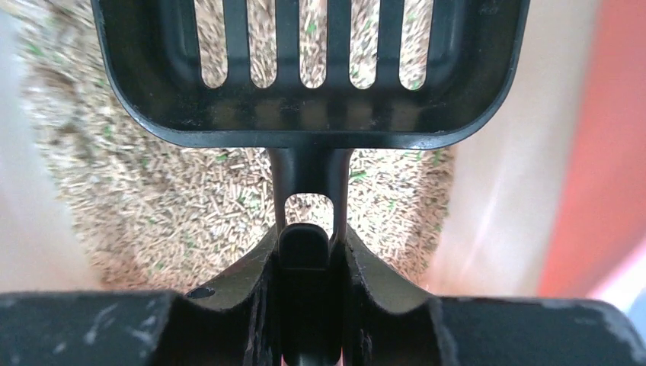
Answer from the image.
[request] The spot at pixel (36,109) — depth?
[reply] Close to 16.9cm.
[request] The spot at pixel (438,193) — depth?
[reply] Close to 21.1cm.
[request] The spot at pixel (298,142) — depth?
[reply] Close to 9.4cm.
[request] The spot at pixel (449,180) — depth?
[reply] Close to 20.7cm.
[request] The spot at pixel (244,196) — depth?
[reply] Close to 18.7cm.
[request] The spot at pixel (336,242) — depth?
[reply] Close to 10.8cm.
